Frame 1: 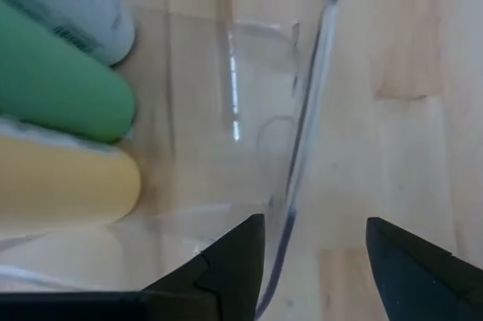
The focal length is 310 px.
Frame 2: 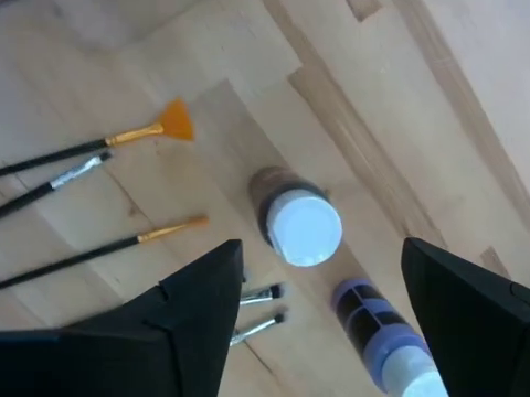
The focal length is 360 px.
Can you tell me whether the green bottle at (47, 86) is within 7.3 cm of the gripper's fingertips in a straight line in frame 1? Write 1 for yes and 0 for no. 0
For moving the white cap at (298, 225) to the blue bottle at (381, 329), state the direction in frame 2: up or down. Down.
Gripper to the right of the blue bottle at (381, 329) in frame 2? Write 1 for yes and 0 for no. 0
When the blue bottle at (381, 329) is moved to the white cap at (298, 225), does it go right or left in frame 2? Left.
